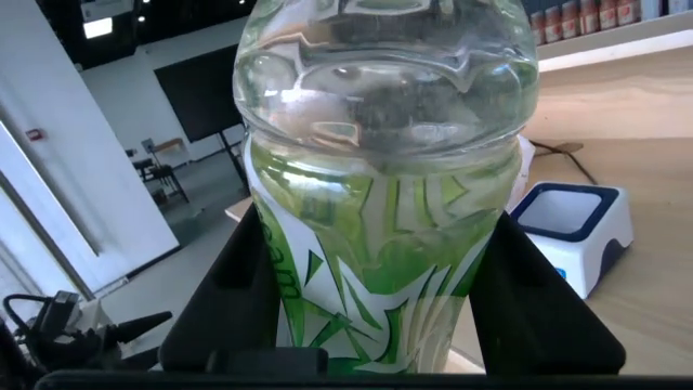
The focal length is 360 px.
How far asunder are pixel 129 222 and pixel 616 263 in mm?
3420

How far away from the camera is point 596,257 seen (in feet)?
1.116

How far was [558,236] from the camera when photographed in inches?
13.78

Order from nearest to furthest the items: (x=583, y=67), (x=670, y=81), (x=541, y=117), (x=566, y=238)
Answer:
1. (x=566, y=238)
2. (x=670, y=81)
3. (x=583, y=67)
4. (x=541, y=117)

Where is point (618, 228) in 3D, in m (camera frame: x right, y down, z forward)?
(0.282, 0.032, 0.362)

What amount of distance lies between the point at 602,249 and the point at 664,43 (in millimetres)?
285

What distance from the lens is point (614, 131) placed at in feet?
2.013

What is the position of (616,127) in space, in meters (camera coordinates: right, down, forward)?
(0.471, -0.120, 0.608)

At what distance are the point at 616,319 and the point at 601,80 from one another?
0.452 meters

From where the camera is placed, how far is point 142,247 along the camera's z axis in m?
3.126

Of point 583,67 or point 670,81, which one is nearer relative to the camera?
point 670,81

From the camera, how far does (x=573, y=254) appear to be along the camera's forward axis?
32.7 cm

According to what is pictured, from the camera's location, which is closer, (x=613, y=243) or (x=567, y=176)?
(x=613, y=243)

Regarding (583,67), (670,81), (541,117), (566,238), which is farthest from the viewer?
(541,117)

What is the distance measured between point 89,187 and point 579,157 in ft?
10.939

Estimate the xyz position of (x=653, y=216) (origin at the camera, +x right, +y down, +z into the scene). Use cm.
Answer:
(36.7, 2.3, 41.8)

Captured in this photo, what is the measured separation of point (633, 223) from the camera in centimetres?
41.9

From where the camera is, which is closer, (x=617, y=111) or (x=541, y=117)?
(x=617, y=111)

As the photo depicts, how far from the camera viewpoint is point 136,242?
3103 mm

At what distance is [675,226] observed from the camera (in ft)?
1.280

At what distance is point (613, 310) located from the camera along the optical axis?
32.9cm

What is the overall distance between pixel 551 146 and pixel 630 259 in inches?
14.08

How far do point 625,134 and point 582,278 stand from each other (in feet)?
1.367
